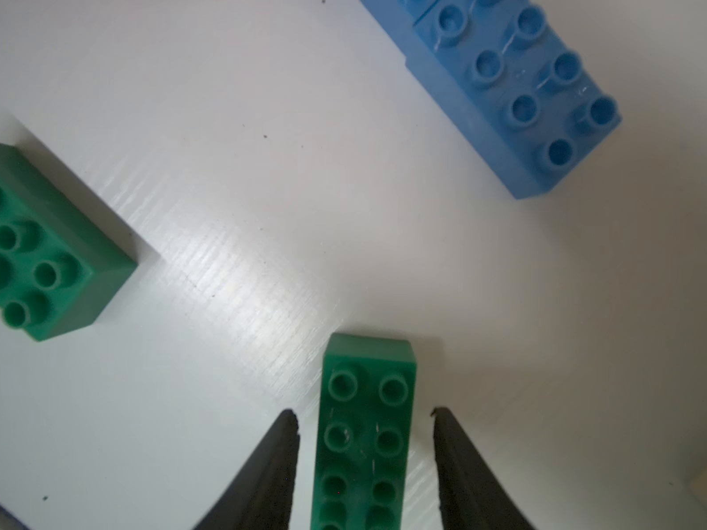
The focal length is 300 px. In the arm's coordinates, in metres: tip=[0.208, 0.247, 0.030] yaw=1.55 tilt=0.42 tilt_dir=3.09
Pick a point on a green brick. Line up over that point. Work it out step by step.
Green brick: at (364, 440)
Where the gripper would land: (360, 430)
Error right in the image ≈ 0.001 m
Error up in the image ≈ -0.003 m
Image right, in the arm's axes = (cos(yaw), sin(yaw)) = (cos(1.55), sin(1.55)) = (0.021, 1.000)
Image up, in the arm's axes = (-sin(yaw), cos(yaw)) = (-1.000, 0.021)
Move = error right × image right + error up × image up = 0.001 × (0.021, 1.000) + (-0.003) × (-1.000, 0.021) = (0.003, 0.001) m
Goal = tip + move = (0.208, 0.247) + (0.003, 0.001) = (0.211, 0.248) m
Distance to move = √(0.003² + 0.001²) = 0.003 m
Lined up already (within 0.02 m)? 0.003 < 0.02, so yes
